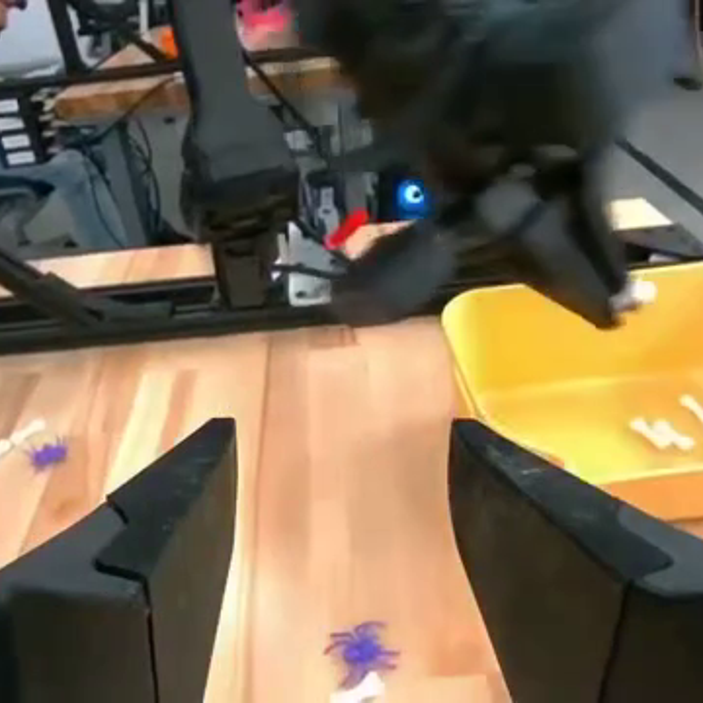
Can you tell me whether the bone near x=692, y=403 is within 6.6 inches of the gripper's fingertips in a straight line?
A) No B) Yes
A) No
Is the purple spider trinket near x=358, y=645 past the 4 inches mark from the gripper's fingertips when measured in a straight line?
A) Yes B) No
A) Yes
